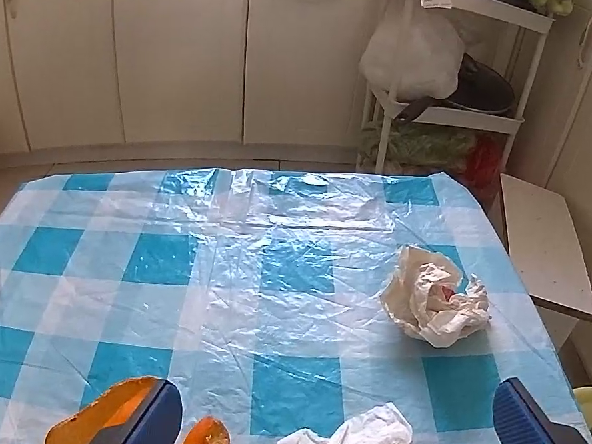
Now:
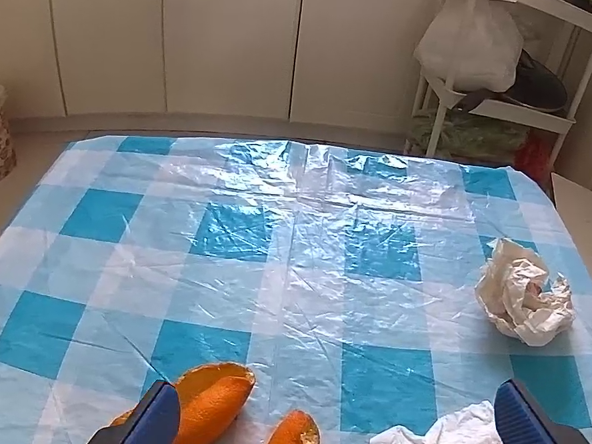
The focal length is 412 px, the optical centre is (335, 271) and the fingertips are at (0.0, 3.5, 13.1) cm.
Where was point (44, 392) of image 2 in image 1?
[1, 410]
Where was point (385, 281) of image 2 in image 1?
[299, 294]
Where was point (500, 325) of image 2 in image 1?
[407, 329]
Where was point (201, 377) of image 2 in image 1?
[124, 390]
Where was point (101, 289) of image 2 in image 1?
[47, 318]
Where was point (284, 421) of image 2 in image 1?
[194, 427]
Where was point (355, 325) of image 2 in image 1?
[267, 337]
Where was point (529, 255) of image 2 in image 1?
[437, 259]
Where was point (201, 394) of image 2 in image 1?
[123, 405]
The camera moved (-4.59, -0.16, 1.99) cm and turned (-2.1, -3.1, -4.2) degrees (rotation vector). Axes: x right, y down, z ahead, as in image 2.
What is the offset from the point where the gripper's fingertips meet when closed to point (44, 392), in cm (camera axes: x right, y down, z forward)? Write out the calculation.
Same point in image 1: (1, 410)
Lens distortion: too large to triangulate
Depth by eye ≈ 18.4 cm
Right of the camera ≈ -16.6 cm
Down from the camera ≈ 6.9 cm
Offset = (right, down, depth) - fingertips = (-16.6, 6.9, 18.4) - (0.0, 3.5, 13.1) = (-16.6, 3.4, 5.3) cm
Is that point where the fingertips would close? no
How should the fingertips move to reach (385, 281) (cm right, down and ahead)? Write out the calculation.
Same point in image 1: (299, 294)
Lens distortion: small
Corrected for the turn = (299, 294) rotated by (2.1, 3.1, 4.2) degrees = (320, 277)
Shift in x = 320 - 385 = -65 px
Pixels from centre = 320 - 335 = -15 px
Depth = (focal length · move right - pixels from centre · move ahead) / shift = (412 · (-4.59) - (-15) · 1.99) / (-65) = (-1891.08 - (-29.85)) / (-65) = -1861.23 / (-65) = 28.6 cm
Right of the camera = (x - centre x) · depth / focal length = (385 - 335) · 28.6 / 412 = 3.5 cm
Down from the camera = (y - centre y) · depth / focal length = (281 - 271) · 28.6 / 412 = 0.7 cm
Offset = (right, down, depth) - fingertips = (3.5, 0.7, 28.6) - (0.0, 3.5, 13.1) = (3.5, -2.8, 15.5) cm
Is that point where the fingertips would close? no
